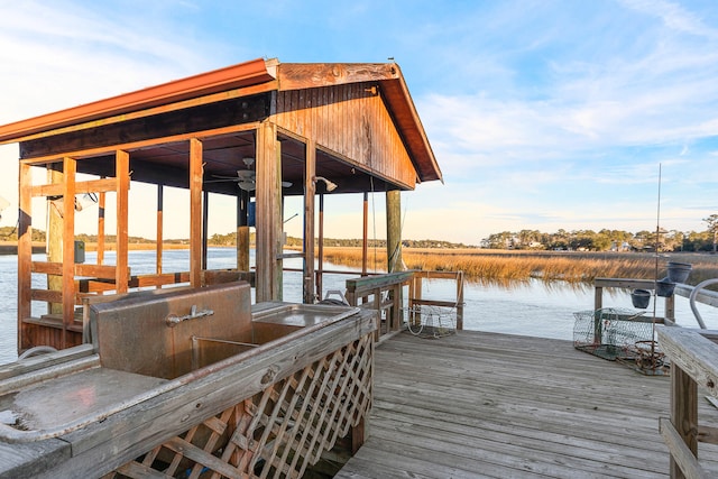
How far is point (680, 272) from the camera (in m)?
4.047
